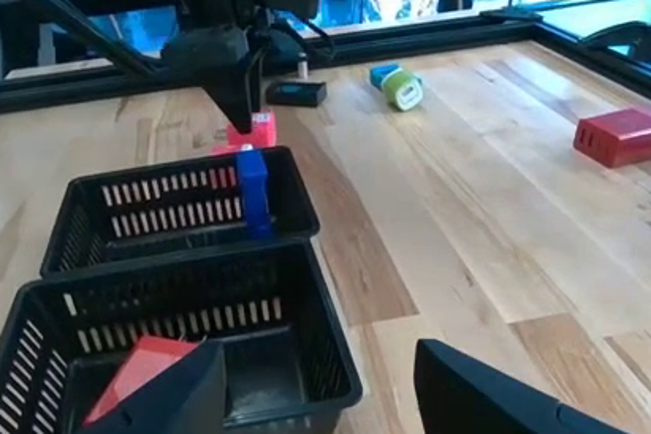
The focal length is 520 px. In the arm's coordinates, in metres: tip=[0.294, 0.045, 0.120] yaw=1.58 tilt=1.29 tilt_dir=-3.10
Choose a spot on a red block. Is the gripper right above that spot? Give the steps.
Red block: pixel (624, 137)
Spot straight below the gripper: below the image
Error right in the image ≈ 0.241 m
Error up in the image ≈ 0.297 m
Image right, in the arm's axes = (cos(yaw), sin(yaw)) = (cos(1.58), sin(1.58)) = (-0.009, 1.000)
Image up, in the arm's axes = (-sin(yaw), cos(yaw)) = (-1.000, -0.009)
Move = error right * image right + error up * image up = 0.241 * (-0.009, 1.000) + 0.297 * (-1.000, -0.009) = (-0.299, 0.238) m
New position = tip + move = (0.294, 0.045) + (-0.299, 0.238) = (-0.005, 0.283) m
Distance to move = sqrt((-0.299)^2 + 0.238^2) = 0.382 m
Lined up (within 0.02 m)? 0.382 >= 0.02, so no
